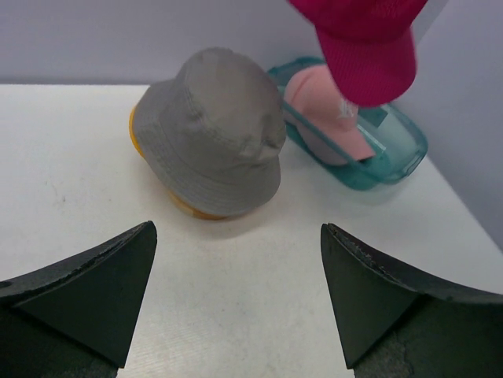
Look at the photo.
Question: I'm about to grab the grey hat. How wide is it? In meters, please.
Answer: About 0.200 meters across.

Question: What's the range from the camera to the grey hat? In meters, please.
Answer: The grey hat sits about 0.358 meters away.

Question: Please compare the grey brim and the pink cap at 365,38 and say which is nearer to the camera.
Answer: It's the pink cap.

